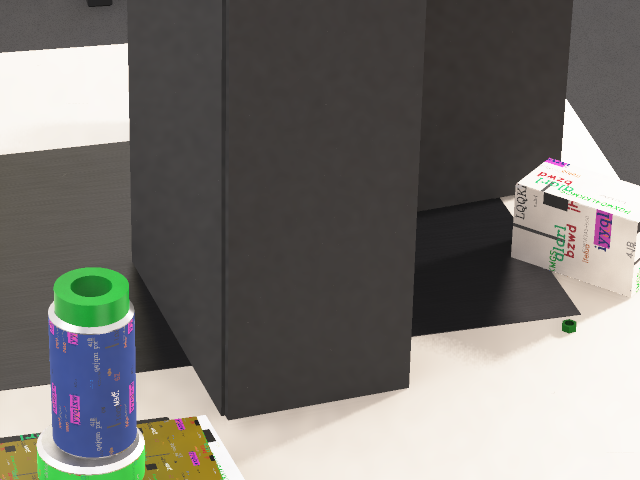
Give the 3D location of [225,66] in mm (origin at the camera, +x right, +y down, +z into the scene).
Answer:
(-76, -139, 2032)

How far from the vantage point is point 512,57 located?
247.0 cm

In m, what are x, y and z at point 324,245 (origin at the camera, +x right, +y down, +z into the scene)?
(0.004, 0.005, 2.139)

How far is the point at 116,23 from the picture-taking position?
5.042 meters

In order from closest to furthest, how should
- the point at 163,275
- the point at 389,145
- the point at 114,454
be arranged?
the point at 114,454 → the point at 389,145 → the point at 163,275

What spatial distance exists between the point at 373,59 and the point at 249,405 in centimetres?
33.3

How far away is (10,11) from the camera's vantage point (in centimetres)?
508.1

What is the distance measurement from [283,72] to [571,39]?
303.5 cm

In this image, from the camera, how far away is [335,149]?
2.096 meters

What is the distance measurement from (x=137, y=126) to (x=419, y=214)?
0.338 m

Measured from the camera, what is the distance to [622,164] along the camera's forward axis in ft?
14.980

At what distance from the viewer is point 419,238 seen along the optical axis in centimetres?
247.5

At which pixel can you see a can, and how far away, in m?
(93,386), 1.938 m

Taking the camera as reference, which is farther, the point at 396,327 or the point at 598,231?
the point at 598,231

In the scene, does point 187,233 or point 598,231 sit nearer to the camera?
point 187,233

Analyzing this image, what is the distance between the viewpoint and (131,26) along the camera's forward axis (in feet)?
7.510

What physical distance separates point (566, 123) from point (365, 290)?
0.592 m

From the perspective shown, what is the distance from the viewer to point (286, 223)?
2115mm
